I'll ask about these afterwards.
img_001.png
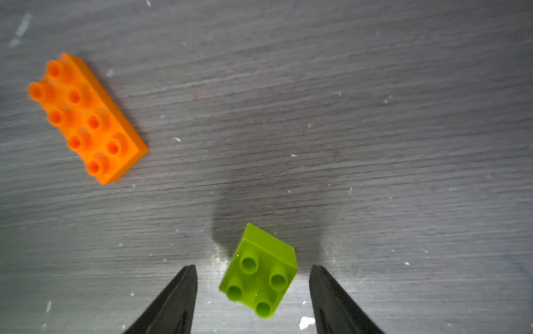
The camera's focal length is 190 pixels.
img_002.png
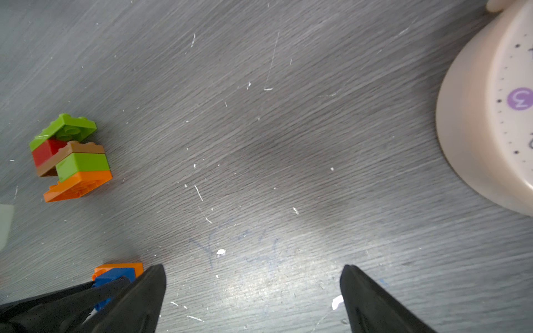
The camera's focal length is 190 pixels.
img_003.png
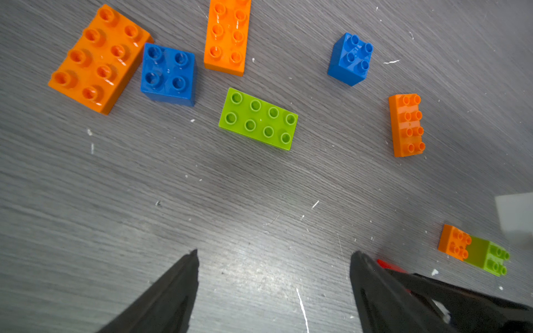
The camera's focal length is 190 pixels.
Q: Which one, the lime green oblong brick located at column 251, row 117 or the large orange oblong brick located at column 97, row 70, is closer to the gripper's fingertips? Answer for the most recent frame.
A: The lime green oblong brick
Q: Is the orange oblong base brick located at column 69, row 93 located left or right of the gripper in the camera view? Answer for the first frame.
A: Left
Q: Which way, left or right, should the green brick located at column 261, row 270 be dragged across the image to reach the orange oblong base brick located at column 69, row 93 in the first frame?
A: Left
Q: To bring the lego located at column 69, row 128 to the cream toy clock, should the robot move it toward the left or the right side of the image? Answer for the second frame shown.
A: Right
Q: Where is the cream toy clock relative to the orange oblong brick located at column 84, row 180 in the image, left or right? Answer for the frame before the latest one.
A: Right
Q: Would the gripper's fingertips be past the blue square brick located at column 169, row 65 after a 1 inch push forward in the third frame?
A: No
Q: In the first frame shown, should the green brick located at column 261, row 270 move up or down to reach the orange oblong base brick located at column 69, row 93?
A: Up
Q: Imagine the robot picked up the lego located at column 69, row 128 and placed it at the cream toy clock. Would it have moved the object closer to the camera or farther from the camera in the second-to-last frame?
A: Closer
